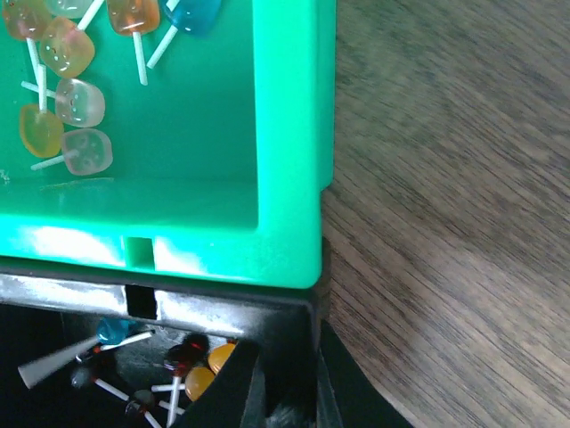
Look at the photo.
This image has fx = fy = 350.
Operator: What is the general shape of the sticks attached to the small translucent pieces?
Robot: Thin and straight
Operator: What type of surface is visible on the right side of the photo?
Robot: A brown wood-grain surface
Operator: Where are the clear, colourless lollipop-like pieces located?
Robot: They are inside the green container.
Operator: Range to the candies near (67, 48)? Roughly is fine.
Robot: 0.15 meters
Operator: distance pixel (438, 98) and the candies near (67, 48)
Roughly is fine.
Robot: 0.15 meters
